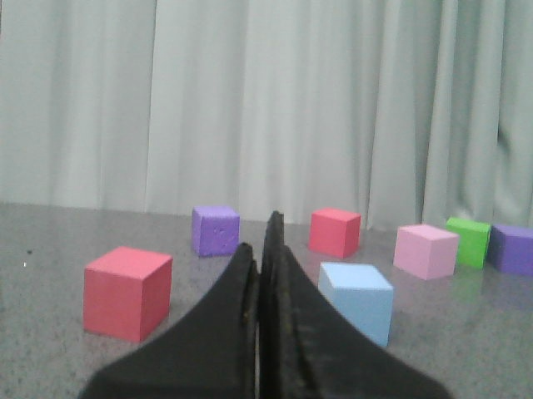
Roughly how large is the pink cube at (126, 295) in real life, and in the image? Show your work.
Physical span ≈ 8.8 cm
Endpoints: (123, 338), (130, 248)
Span in the image = √((130 - 123)² + (338 - 248)²) = 90 px
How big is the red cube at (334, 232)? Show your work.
Physical span ≈ 8.1 cm
Endpoints: (310, 230), (359, 235)
Span in the image = √((359 - 310)² + (235 - 230)²) = 49 px
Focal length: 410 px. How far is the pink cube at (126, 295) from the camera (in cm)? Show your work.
Depth = focal length × physical span / span in the image = 410 × 8.8 / 90 = 40.1 cm
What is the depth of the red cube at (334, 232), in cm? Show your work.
Depth = focal length × physical span / span in the image = 410 × 8.1 / 49 = 67.8 cm
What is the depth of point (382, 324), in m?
0.395
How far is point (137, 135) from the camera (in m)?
0.791
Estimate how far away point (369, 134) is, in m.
0.805
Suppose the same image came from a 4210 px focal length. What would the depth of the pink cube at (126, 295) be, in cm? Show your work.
Depth = focal length × physical span / span in the image = 4210 × 8.8 / 90 = 411.6 cm
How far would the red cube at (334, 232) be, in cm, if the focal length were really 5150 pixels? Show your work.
Depth = focal length × physical span / span in the image = 5150 × 8.1 / 49 = 851.3 cm
